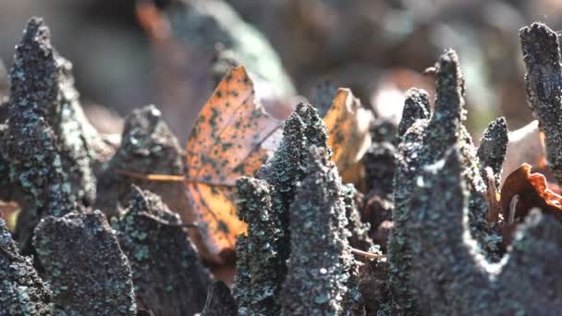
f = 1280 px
Q: How wide must the gripper open to fit around the jagged wood spike at [494, 149] in centimetres? Just the number.
A: 1
Q: which one is more distant the dark weathered bark at [144, 160] or the small branch at [366, 254]
A: dark weathered bark
Q: Which is closer to the camera if you compare the forest debris at [226, 157] and the jagged wood spike at [494, 149]?
A: jagged wood spike
